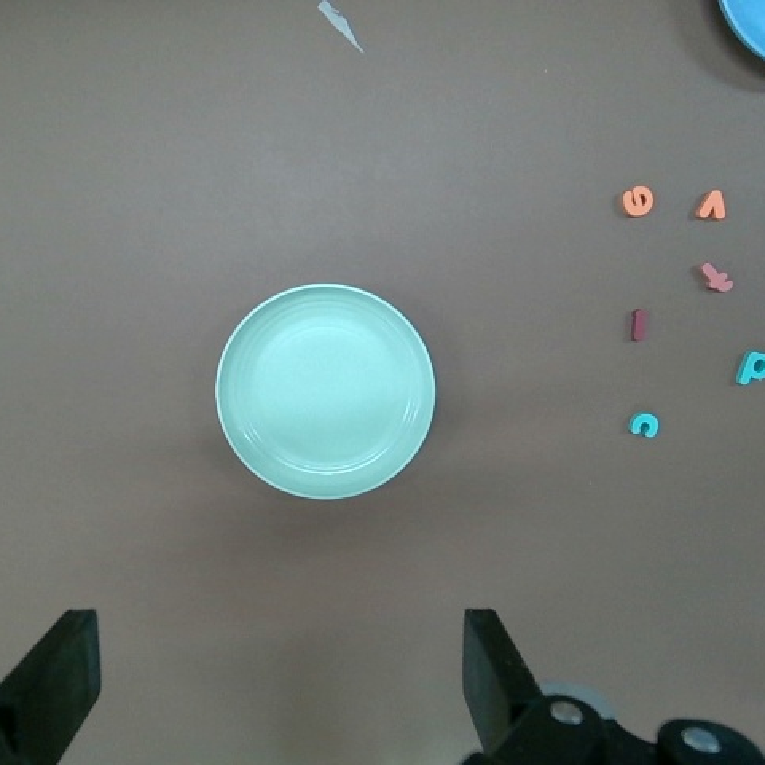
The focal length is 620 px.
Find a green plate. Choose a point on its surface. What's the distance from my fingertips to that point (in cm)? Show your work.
Where the fingertips would meet: at (283, 623), depth ≈ 16.4 cm
Green plate: at (325, 373), depth ≈ 57.2 cm
Ahead = object depth - fingertip depth = 57.2 - 16.4 = 40.8 cm
Right of the fingertips ≈ 1.4 cm
Down from the fingertips ≈ -7.7 cm
Distance = √(ahead² + right² + down²) = √(40.8² + 1.4² + (-7.7)²) = 41.5 cm
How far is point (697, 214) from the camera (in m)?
0.544
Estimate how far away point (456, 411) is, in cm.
58.1
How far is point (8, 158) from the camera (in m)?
0.549
